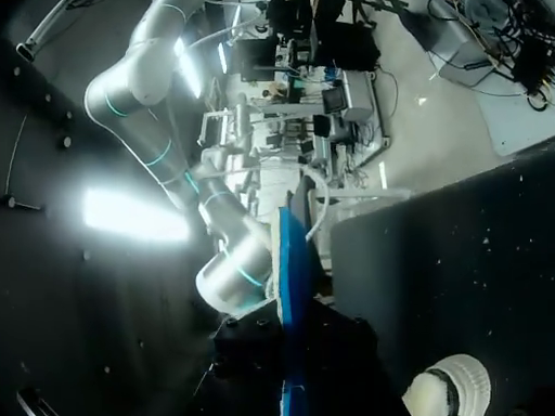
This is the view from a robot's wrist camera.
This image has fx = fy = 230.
The estimated depth of the surface at (170, 328) from the camera is 12.9 feet.
Seen from the camera, the surface at (165, 224) lies at a depth of 11.0 feet.
Checking the surface at (395, 372) against the surface at (128, 190), the one with less depth is the surface at (395, 372).
Looking through the camera, the surface at (132, 158) is about 9.6 feet away.
